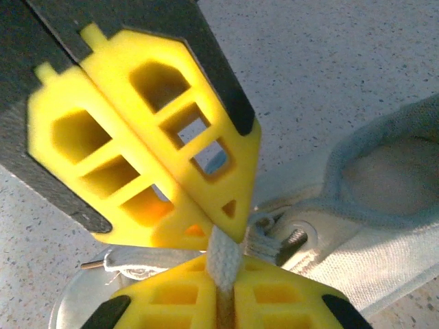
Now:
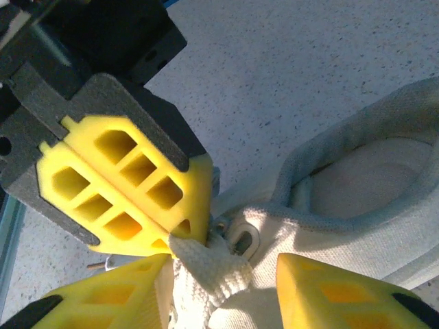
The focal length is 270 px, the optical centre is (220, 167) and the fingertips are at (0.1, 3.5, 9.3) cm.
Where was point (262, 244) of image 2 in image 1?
[320, 246]
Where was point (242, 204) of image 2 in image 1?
[279, 197]
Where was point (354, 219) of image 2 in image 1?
[412, 218]
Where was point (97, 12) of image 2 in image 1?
out of view
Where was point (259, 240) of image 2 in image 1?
[317, 241]
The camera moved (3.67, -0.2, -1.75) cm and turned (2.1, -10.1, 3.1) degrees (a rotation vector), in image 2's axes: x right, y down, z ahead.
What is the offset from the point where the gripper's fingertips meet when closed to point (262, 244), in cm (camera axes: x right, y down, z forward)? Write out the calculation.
Match in image 1: (320, 246)
Lens distortion: small
With the camera's turn undone = (320, 246) rotated by (-2.1, 10.1, -3.1) degrees = (385, 257)
Parallax in x = 385 - 262 = 123 px
Pixels from centre = 385 - 220 = 165 px
Depth = (focal length × move right - pixels from centre × move ahead) / parallax = (270 × 3.67 - 165 × (-1.75)) / 123 = (990.9 - (-288.75)) / 123 = 1279.65 / 123 = 10.4 cm
Right of the camera = (x - centre x) × depth / focal length = (262 - 220) × 10.4 / 270 = 1.6 cm
Down from the camera = (y - centre y) × depth / focal length = (244 - 167) × 10.4 / 270 = 3.0 cm
Offset = (right, down, depth) - fingertips = (1.6, 3.0, 10.4) - (0.1, 3.5, 9.3) = (1.5, -0.5, 1.1) cm
If I closed now, would that point be between the fingertips? maybe
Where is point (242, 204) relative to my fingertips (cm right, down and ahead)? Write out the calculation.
Match in image 1: (279, 197)
Lens distortion: small
With the camera's turn undone = (279, 197) rotated by (-2.1, 10.1, -3.1) degrees = (334, 204)
Parallax in x = 334 - 242 = 92 px
Pixels from centre = 334 - 220 = 114 px
Depth = (focal length × move right - pixels from centre × move ahead) / parallax = (270 × 3.67 - 114 × (-1.75)) / 92 = (990.9 - (-199.5)) / 92 = 1190.4 / 92 = 12.9 cm
Right of the camera = (x - centre x) × depth / focal length = (242 - 220) × 12.9 / 270 = 1.1 cm
Down from the camera = (y - centre y) × depth / focal length = (204 - 167) × 12.9 / 270 = 1.8 cm
Offset = (right, down, depth) - fingertips = (1.1, 1.8, 12.9) - (0.1, 3.5, 9.3) = (1.0, -1.7, 3.6) cm
If I closed now, would that point be between the fingertips? no
